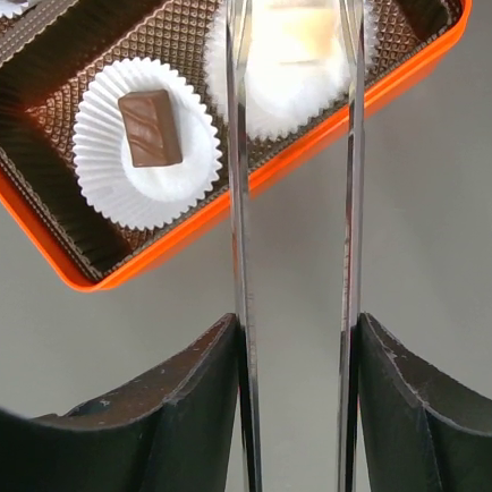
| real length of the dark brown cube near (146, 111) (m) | 0.033 |
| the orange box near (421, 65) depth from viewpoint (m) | 0.174 |
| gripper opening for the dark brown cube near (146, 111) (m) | 0.023 |
